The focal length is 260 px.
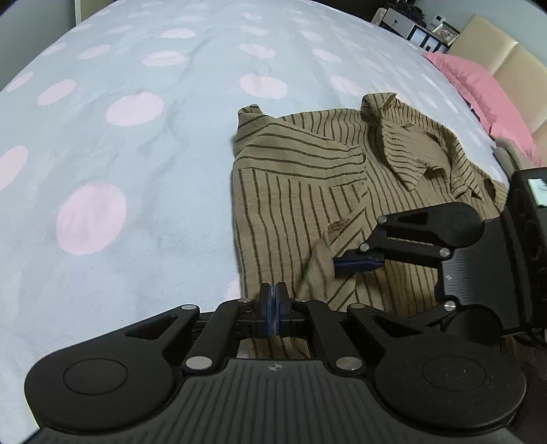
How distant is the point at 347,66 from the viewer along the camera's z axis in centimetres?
45.4

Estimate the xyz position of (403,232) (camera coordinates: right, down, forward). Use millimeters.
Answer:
(95, 5, 177)

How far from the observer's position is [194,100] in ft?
0.86

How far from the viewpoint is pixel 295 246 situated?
20.0 cm

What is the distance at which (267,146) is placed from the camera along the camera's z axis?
0.23 m

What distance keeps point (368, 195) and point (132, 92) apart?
304 millimetres

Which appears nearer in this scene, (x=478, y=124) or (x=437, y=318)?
(x=437, y=318)

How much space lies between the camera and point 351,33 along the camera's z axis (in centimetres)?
65.1

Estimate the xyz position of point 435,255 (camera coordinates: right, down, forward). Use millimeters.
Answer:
(107, 20, 149)

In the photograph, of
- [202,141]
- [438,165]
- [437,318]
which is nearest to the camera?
[437,318]

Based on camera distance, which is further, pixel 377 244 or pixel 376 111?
pixel 376 111

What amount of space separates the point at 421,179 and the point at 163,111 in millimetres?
331

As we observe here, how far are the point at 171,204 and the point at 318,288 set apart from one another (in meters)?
0.13

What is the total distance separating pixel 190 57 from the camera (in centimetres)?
31.6

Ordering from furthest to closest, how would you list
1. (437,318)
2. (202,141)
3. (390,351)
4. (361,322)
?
(202,141)
(437,318)
(361,322)
(390,351)

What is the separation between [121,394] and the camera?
0.04 meters

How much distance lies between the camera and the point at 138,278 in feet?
0.51

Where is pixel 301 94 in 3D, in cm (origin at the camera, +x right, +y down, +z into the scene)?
(3.4, -18.6, 32.9)

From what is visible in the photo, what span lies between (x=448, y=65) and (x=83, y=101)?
135.1 centimetres

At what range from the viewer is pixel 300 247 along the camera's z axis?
0.20 m

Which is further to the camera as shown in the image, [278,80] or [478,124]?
[478,124]

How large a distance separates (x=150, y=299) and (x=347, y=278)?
0.15 meters

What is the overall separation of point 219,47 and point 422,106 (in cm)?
45.7
